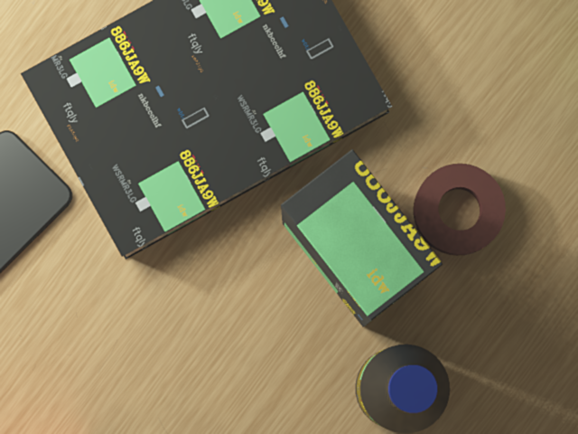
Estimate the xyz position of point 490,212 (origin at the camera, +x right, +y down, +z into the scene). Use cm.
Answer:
(14.8, -0.4, 154.1)

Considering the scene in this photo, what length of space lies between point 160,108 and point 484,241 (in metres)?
0.26

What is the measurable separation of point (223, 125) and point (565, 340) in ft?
0.98

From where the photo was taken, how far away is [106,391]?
5.085 feet

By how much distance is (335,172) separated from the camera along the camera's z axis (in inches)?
54.92

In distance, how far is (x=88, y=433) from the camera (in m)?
1.55

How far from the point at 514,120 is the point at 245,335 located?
10.11 inches

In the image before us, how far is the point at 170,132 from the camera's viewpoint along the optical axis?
153.1cm

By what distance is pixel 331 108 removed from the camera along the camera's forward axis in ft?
5.03

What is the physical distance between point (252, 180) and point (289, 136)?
1.64 inches

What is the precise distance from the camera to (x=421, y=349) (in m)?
1.41

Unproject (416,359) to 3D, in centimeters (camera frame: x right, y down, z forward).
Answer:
(8.4, 9.4, 138.7)

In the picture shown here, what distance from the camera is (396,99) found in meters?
1.57

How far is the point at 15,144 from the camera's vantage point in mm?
1557
